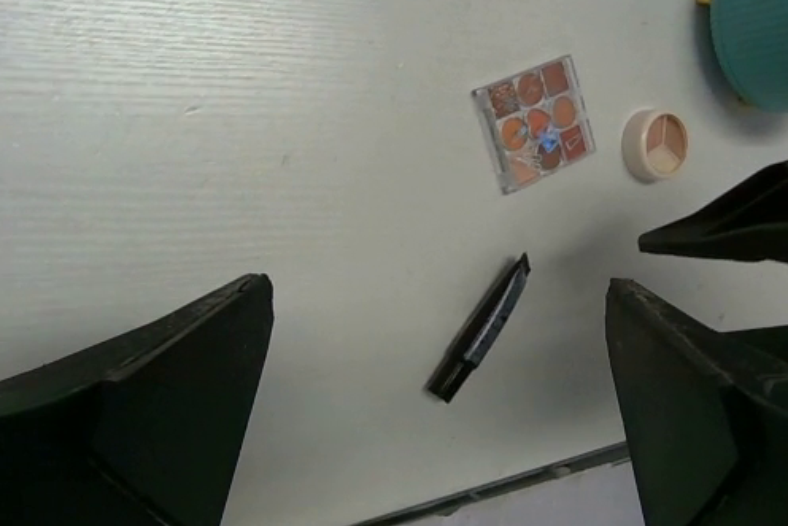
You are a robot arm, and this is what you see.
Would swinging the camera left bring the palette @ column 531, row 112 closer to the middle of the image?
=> No
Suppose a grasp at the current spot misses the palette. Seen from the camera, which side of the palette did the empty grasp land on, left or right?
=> Left
